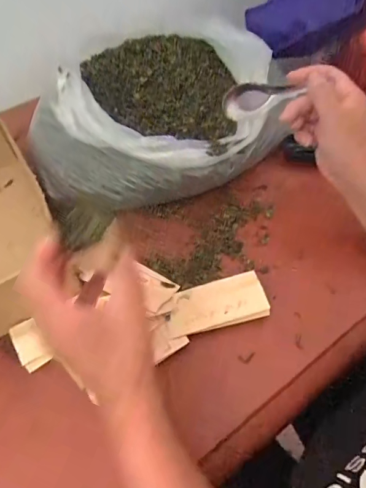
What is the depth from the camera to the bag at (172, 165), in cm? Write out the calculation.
Opposite edges: (29, 126), (287, 126)
Real size across the view ≈ 36.7 cm
Size in the image = 287 - 29 = 258 px
Focal length ≈ 380 px
Distance from the camera = focal length · real size / size in the image = 380 · 36.7 / 258 = 54.1 cm
